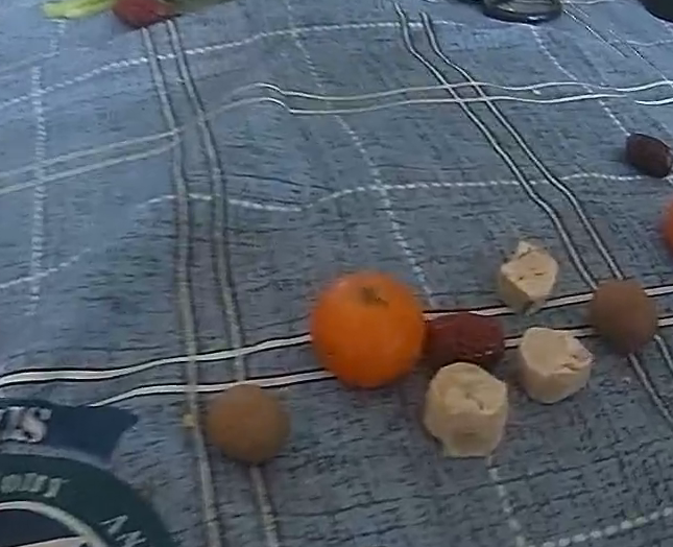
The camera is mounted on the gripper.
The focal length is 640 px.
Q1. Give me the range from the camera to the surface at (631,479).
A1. 17.6 centimetres

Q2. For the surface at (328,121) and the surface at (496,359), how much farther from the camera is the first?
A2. 10.5 centimetres

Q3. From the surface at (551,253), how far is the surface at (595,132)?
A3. 10.9 centimetres

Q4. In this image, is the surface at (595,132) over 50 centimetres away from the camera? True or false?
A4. False

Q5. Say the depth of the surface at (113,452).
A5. 17.6 centimetres

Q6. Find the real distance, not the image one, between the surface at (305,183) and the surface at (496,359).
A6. 11.3 centimetres

